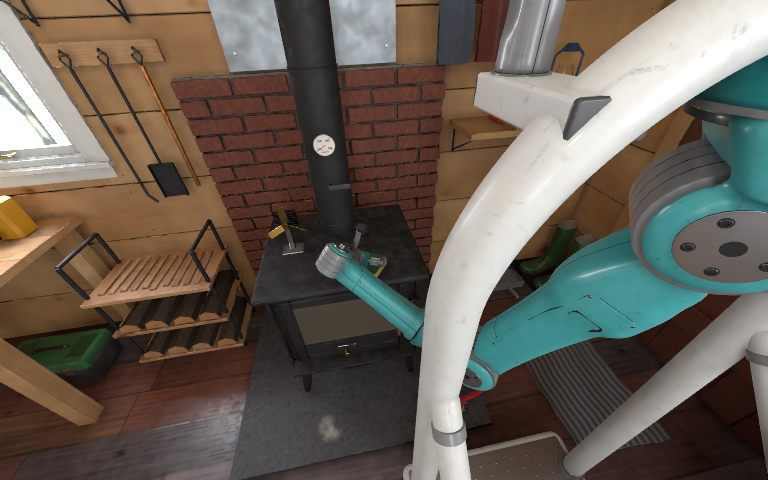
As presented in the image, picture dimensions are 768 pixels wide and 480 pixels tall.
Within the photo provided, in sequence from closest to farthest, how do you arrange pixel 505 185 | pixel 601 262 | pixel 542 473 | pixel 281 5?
pixel 505 185
pixel 601 262
pixel 281 5
pixel 542 473

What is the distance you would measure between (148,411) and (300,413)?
2.446ft

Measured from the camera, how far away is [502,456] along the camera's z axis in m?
0.948

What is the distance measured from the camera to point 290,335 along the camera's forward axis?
1.026 metres

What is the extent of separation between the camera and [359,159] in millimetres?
1356

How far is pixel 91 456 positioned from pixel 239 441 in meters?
0.638

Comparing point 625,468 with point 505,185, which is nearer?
point 505,185

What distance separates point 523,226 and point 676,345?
1824mm

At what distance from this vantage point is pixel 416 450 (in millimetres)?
516

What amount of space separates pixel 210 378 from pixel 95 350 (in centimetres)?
60.0

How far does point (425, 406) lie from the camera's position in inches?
15.20

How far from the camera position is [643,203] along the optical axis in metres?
0.272

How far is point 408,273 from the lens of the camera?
96.6cm

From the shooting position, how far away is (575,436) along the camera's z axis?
117.9cm

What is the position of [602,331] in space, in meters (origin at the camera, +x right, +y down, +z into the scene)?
(0.278, 0.116, 0.354)

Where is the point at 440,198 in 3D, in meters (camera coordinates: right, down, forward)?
(0.331, -0.243, 1.632)

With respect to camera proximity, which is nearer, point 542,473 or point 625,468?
point 542,473

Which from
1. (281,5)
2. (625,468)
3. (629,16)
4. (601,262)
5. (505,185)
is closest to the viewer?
(505,185)

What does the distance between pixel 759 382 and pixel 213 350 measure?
1885mm

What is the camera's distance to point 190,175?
131.1cm

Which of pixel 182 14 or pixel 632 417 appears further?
pixel 182 14

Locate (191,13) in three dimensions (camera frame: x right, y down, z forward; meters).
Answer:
(-0.692, -0.815, 1.001)

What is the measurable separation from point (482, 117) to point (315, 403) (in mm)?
1585
